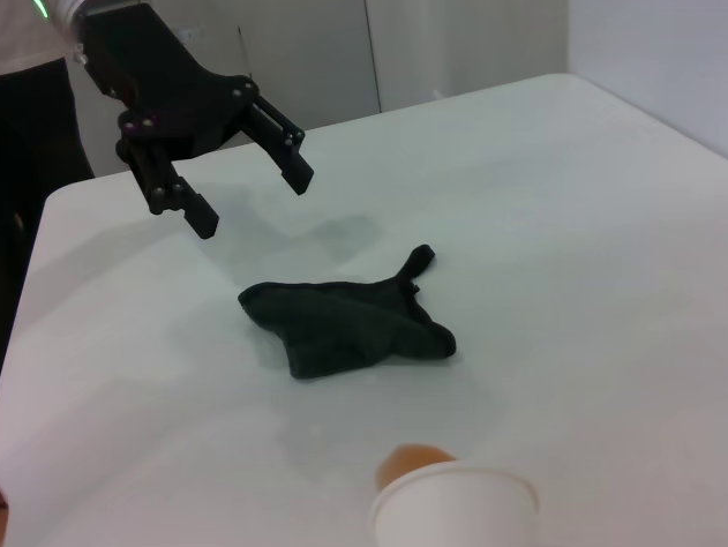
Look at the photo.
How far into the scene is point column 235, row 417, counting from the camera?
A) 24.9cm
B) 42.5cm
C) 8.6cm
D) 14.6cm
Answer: B)
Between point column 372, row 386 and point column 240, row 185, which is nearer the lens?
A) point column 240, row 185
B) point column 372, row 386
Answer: B)
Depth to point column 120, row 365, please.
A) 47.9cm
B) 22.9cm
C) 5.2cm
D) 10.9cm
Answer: A)
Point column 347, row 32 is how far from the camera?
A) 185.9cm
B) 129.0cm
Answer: A)
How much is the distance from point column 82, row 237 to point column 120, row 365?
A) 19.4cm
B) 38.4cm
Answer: A)
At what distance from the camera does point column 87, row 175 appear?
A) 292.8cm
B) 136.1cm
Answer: B)
